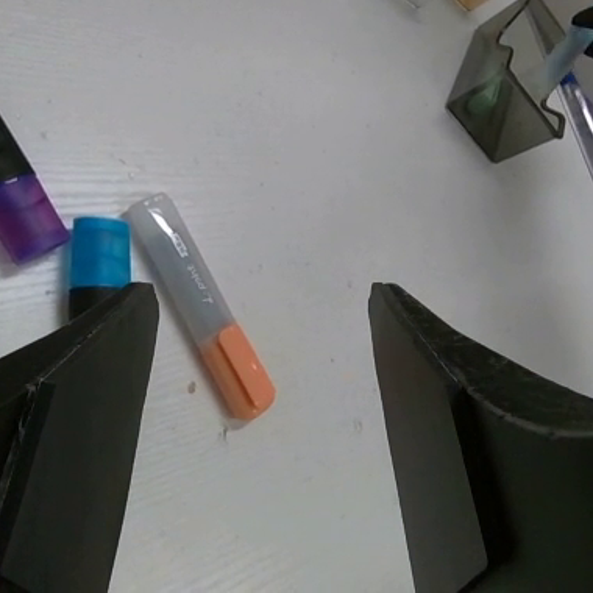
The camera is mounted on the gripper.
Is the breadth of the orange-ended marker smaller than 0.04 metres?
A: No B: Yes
B: Yes
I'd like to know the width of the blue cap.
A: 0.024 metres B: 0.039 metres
A: 0.024 metres
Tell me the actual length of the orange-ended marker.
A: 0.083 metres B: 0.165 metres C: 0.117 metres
C: 0.117 metres
